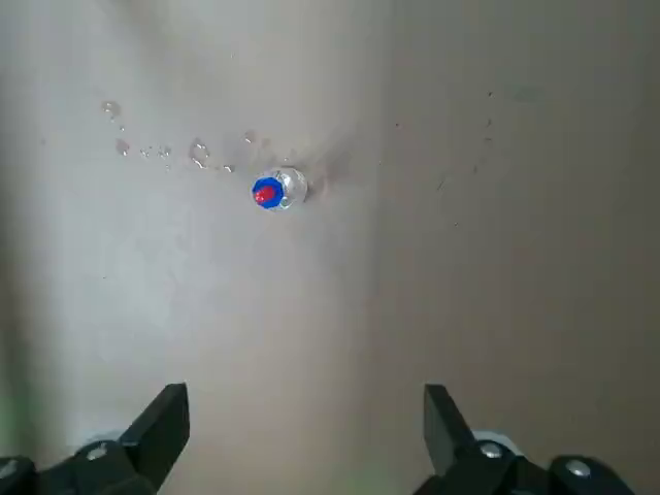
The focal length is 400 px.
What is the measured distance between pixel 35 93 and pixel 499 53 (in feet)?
2.119

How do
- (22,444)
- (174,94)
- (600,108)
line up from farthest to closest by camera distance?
(22,444)
(174,94)
(600,108)

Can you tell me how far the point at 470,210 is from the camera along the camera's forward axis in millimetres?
534

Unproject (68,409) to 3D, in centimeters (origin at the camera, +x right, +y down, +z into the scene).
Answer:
(-45.3, 27.7, 68.3)

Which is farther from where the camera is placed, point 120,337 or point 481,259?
point 120,337

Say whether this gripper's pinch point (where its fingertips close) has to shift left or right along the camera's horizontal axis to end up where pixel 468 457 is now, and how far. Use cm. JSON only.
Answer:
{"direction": "right", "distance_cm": 4.1}

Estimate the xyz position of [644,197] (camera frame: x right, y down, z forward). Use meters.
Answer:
(0.398, -0.066, 0.504)

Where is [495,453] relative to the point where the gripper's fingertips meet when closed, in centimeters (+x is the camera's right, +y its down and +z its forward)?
(4.7, -0.6, -6.2)

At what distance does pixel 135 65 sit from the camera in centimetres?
55.2

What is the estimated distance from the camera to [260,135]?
54.9 cm

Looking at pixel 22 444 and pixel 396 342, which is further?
pixel 22 444

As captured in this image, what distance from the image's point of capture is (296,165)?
1.809 feet

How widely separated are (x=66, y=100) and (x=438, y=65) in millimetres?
525

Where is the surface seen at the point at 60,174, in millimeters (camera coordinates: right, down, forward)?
(-409, -113, 598)

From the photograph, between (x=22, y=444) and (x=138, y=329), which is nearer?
(x=138, y=329)

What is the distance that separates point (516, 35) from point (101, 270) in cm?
67.1

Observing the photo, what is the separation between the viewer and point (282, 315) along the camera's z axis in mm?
599

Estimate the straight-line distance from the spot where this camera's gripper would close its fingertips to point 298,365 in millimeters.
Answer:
475

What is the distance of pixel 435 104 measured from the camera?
513 mm

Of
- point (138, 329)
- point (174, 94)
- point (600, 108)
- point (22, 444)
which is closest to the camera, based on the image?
point (600, 108)

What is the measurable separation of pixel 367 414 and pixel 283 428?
14.0 centimetres

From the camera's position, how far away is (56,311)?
648 millimetres

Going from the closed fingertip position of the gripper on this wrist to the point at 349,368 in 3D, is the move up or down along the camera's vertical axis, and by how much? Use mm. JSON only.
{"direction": "down", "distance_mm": 126}

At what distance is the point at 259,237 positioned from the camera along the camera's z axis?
0.580m

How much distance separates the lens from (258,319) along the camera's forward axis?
605 mm

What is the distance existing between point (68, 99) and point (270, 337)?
17.98 inches

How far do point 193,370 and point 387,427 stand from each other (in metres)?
0.319
